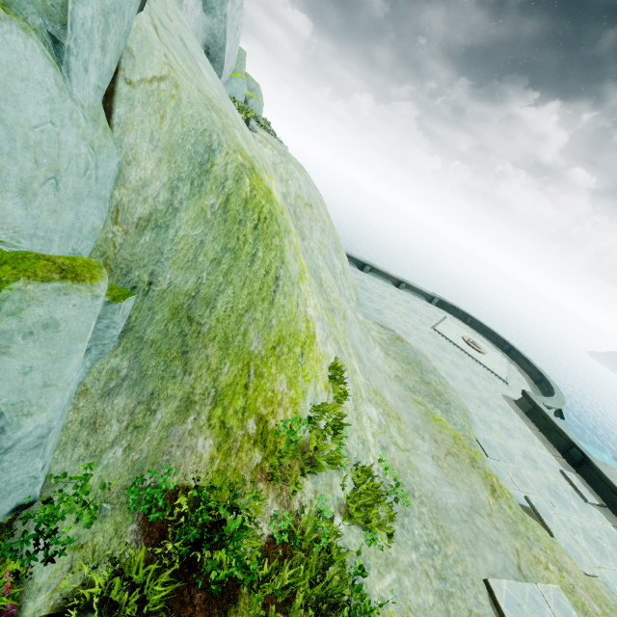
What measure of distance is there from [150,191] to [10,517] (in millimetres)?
3746

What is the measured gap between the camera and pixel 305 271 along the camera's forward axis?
20.1 ft

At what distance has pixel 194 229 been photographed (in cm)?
397

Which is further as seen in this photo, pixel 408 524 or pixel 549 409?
pixel 549 409

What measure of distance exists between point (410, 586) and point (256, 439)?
12.9 feet

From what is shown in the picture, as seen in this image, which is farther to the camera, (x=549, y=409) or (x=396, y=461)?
(x=549, y=409)

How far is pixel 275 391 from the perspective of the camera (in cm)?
507

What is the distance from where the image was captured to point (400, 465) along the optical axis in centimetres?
784

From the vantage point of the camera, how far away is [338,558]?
486 centimetres

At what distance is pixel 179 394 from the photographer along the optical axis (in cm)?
407

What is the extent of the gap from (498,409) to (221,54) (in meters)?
22.3

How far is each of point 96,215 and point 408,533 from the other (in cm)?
770

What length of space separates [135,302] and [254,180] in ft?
7.51

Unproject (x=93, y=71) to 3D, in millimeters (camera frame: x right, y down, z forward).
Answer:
(-1968, -2162, 2818)

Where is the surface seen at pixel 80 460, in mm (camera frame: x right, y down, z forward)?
(-2714, 1807, 3672)

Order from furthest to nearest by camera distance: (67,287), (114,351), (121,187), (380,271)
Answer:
1. (380,271)
2. (114,351)
3. (121,187)
4. (67,287)

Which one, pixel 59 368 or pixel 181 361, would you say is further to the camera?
pixel 181 361

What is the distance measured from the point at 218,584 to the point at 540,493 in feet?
41.6

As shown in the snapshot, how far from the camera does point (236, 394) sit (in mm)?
4559

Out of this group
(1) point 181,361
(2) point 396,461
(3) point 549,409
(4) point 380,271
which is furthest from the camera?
(4) point 380,271

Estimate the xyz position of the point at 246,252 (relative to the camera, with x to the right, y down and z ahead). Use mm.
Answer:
(-871, -790, 4320)

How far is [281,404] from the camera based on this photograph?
5176 mm

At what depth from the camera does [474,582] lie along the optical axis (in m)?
6.21
